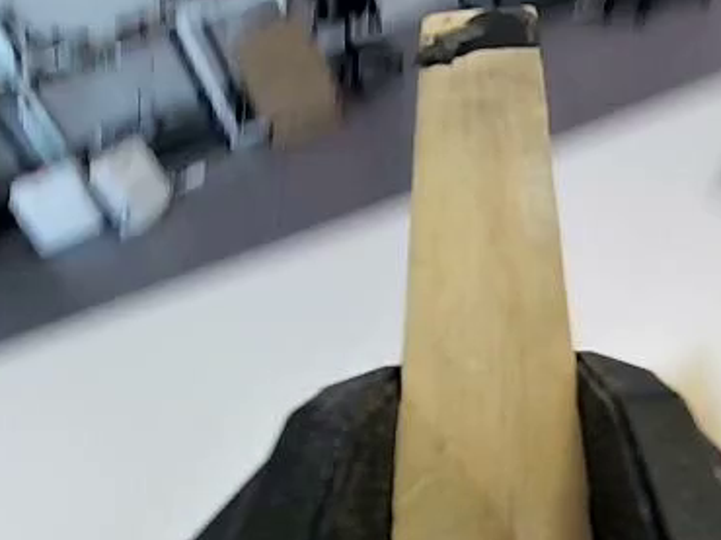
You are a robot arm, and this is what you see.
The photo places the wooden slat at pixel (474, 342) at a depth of 91 mm.
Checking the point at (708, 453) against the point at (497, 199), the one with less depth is the point at (708, 453).
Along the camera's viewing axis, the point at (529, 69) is 128 mm out.
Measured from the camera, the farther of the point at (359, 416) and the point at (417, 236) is the point at (417, 236).
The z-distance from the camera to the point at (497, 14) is 143 mm.
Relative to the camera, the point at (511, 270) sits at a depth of 99 mm.
